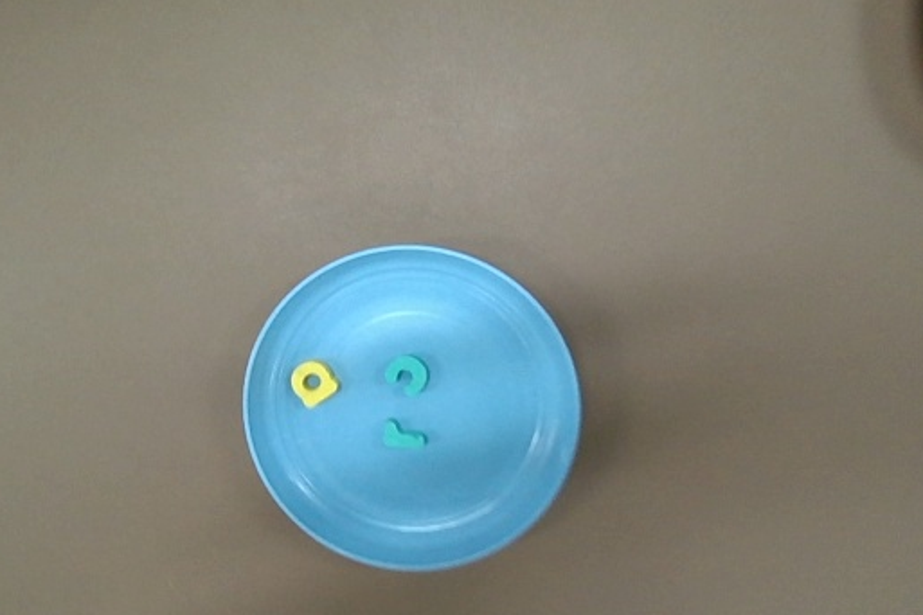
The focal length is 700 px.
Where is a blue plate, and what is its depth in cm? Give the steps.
Location: (412, 472)
Edges: (245, 407), (580, 407)
Apparent size = 580 − 245 = 335 px
Actual size ≈ 19.7 cm
Depth = focal length × actual size ÷ apparent size = 700 × 19.7 ÷ 335 = 41.2 cm
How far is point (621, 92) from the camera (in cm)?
38.6
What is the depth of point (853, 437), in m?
0.431
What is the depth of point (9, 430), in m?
0.443
